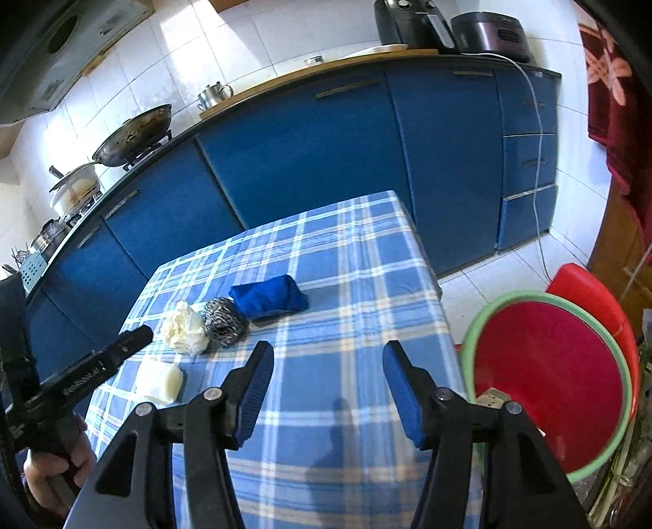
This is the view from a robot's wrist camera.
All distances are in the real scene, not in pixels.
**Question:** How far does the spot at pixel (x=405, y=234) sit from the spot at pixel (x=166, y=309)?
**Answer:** About 393 mm.

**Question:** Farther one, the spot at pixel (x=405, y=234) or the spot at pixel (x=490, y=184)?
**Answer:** It would be the spot at pixel (x=490, y=184).

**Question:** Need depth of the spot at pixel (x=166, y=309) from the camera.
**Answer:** 363 mm, roughly.

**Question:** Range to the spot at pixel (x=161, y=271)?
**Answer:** The camera is 488 mm from the spot at pixel (x=161, y=271).

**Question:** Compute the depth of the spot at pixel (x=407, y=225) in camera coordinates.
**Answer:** It's 311 mm away.

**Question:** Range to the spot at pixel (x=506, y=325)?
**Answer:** It's roughly 263 mm from the lens.

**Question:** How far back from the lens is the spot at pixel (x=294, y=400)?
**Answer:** Estimated at 196 mm.

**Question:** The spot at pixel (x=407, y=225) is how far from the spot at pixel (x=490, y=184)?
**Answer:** Close to 628 mm.

